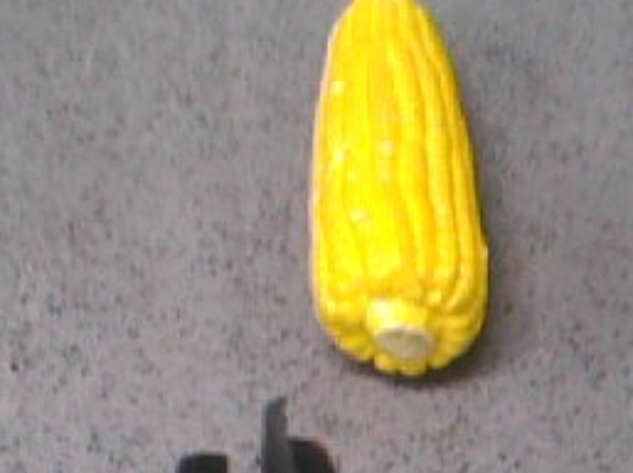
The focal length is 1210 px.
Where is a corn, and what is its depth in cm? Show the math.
Pixel: (397, 220)
Edges: (314, 177), (472, 172)
Size in pixels = √((472 − 314)² + (177 − 172)²) = 158 px
Real size ≈ 4.7 cm
Depth = focal length × real size ÷ size in pixels = 1210 × 4.7 ÷ 158 = 36.0 cm
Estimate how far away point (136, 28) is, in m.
0.489
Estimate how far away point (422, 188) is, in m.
0.350
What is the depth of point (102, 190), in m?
0.421
